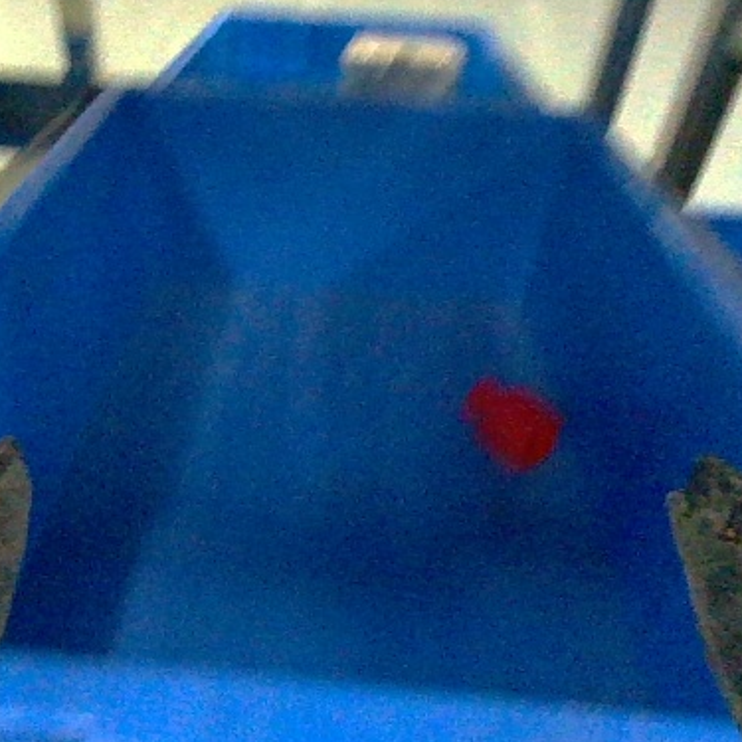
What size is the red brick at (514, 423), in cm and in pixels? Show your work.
Actual size ≈ 6.6 cm
Edges: (475, 384), (550, 459)
Size in the image = √((550 − 475)² + (459 − 384)²) = 106 px
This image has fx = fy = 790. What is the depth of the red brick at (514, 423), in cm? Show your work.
Distance from the camera = focal length × actual size / size in the image = 790 × 6.6 / 106 = 49.2 cm
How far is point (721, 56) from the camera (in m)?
0.899
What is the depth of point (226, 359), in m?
0.591
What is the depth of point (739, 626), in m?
0.087
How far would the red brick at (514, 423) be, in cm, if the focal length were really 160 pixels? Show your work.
Distance from the camera = focal length × actual size / size in the image = 160 × 6.6 / 106 = 10.0 cm
